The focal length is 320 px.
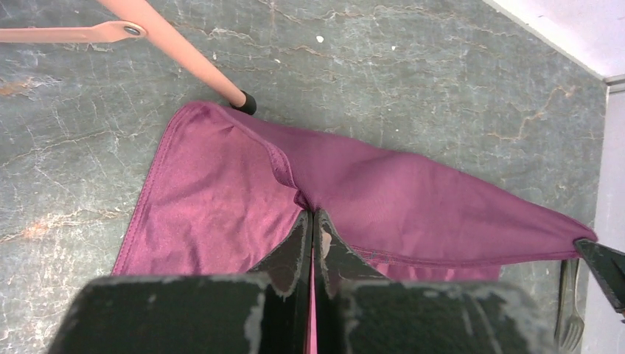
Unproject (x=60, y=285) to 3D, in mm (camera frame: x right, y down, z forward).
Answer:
(-191, 80, 235)

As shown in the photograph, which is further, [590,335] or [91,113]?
[590,335]

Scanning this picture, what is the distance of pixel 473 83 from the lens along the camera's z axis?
44.2 cm

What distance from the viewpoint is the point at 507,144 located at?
1.575ft

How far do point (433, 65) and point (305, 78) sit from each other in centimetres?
18.5

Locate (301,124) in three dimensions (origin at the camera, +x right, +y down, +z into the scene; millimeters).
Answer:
(-17, -54, 322)

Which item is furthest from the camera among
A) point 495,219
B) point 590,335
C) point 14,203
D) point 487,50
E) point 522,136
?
point 590,335

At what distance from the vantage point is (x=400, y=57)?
1.248ft

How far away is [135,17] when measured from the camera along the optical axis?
0.429 ft

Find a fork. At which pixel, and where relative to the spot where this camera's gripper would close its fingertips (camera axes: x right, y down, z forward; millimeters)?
[576,323], offset (481, 250, 434)

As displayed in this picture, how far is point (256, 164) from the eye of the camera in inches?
11.86

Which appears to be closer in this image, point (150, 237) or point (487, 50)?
point (150, 237)

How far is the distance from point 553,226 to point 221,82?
43.2 centimetres

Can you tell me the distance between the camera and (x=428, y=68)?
40.2 centimetres

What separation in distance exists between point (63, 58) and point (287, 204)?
0.697ft

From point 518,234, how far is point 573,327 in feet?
1.127

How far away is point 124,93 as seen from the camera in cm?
25.2

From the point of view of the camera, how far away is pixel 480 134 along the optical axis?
451mm
